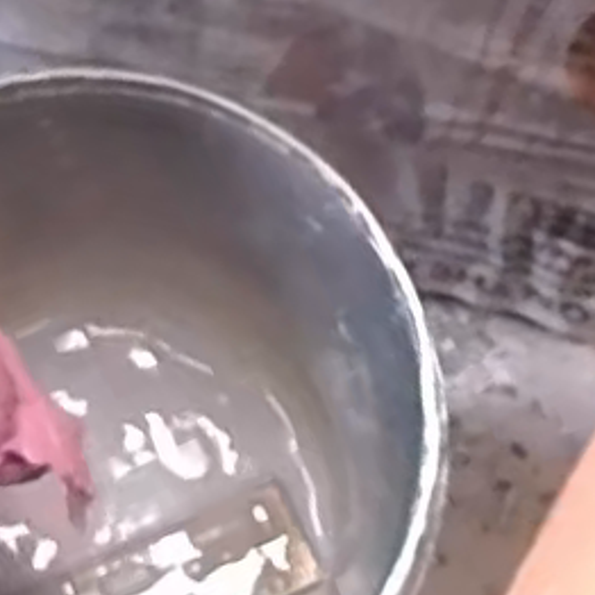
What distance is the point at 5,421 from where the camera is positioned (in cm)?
52.5

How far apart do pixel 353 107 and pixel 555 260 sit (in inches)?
7.77

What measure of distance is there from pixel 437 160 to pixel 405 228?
0.313 ft

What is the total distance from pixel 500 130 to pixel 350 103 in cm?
8.3

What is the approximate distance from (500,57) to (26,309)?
335mm

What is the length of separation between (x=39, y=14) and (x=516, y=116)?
0.872 ft

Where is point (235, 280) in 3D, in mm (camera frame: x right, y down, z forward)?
(-36, -10, 740)

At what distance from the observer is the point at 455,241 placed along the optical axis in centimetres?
83.2

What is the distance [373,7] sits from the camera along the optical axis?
62.7 centimetres

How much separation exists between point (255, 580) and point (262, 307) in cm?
15.4

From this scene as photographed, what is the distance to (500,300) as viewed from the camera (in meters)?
0.896

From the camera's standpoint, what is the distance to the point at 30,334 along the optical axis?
30.81 inches

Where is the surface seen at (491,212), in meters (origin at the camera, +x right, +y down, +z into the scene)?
(0.119, -0.053, 0.788)

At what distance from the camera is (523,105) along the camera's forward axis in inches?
25.76

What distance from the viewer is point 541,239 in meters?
0.803

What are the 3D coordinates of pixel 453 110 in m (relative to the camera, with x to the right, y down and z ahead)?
(0.082, -0.099, 0.674)

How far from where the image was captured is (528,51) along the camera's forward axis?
616 millimetres

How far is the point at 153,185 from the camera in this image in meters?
0.683
